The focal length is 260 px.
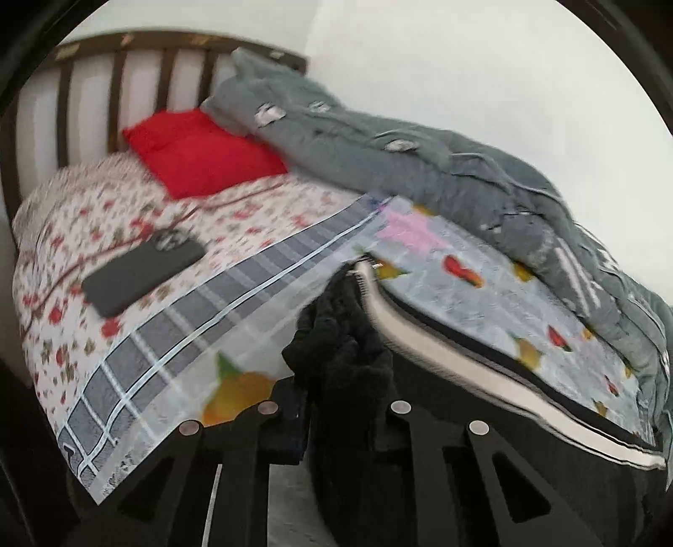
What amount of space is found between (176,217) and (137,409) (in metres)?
0.256

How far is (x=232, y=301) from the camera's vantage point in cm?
21.8

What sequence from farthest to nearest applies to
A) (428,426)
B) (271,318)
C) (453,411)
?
(271,318) > (453,411) > (428,426)

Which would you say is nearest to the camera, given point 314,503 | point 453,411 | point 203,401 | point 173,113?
point 314,503

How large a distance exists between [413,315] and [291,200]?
289 millimetres

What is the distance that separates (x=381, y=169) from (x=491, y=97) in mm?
505

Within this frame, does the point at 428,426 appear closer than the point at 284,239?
Yes

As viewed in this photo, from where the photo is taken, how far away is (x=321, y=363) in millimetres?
110

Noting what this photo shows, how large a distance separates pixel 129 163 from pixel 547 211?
0.867 metres

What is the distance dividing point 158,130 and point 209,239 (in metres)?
0.354

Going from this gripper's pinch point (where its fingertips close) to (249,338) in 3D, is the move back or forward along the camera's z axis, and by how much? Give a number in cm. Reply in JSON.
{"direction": "forward", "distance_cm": 6.5}

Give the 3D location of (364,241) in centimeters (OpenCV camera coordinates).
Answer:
(4.7, -7.4, 36.9)

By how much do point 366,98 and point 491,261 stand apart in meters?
0.688

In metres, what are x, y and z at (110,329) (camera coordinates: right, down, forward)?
(-0.187, 0.031, 0.157)

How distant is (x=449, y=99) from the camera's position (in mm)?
574

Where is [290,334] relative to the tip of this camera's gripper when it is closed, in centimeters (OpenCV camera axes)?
(-3.5, 0.0, 8.0)

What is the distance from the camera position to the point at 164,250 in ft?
0.789

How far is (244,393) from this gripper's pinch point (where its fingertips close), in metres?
0.075

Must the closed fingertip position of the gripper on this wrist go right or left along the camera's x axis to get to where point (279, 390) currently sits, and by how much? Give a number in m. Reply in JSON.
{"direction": "left", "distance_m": 0.020}

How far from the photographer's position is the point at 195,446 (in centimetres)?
5.7

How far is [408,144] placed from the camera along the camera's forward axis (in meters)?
0.457

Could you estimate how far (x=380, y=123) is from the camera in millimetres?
487

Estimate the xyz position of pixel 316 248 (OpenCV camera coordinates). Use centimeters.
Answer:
(-1.9, -5.4, 32.0)

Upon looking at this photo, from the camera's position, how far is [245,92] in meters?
0.432

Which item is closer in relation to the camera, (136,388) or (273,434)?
(273,434)

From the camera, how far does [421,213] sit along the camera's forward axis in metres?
0.462

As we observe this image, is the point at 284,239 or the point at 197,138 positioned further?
the point at 197,138
